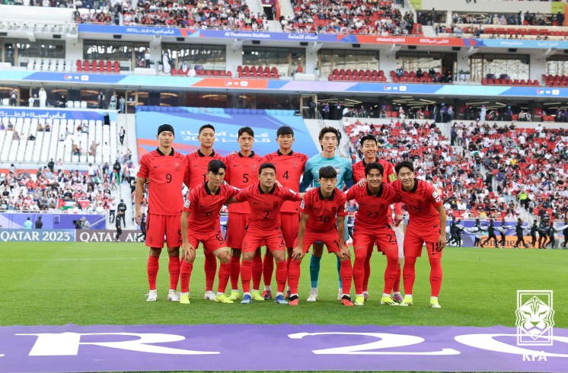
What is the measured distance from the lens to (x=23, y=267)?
16.6 m

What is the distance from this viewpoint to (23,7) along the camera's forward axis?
171 feet

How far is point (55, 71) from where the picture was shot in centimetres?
4962

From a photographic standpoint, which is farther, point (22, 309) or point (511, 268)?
point (511, 268)

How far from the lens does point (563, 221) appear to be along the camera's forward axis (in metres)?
37.2

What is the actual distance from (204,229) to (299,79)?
146 ft

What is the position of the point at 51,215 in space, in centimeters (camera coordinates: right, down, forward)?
(-1102, 135, 3338)

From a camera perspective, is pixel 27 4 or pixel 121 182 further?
pixel 27 4

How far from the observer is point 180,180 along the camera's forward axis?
10438mm

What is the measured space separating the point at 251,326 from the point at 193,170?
11.8 ft

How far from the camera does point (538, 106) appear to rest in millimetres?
57406

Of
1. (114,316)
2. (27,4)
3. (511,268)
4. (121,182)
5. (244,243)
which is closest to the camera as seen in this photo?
(114,316)

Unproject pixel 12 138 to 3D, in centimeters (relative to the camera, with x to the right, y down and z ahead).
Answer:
(-1683, -300, 4369)

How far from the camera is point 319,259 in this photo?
10.6 meters

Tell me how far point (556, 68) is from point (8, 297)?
56.1m

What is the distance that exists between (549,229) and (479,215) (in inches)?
160

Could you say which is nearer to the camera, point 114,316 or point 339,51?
point 114,316

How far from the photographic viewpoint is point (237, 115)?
167ft

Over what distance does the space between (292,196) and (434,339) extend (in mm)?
3404

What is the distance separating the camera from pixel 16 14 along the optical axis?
169 ft

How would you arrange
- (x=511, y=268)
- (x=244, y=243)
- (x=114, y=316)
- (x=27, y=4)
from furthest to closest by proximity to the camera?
1. (x=27, y=4)
2. (x=511, y=268)
3. (x=244, y=243)
4. (x=114, y=316)

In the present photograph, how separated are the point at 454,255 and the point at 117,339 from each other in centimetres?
1996

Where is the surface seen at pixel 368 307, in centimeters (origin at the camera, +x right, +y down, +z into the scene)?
(115, 164, 957)
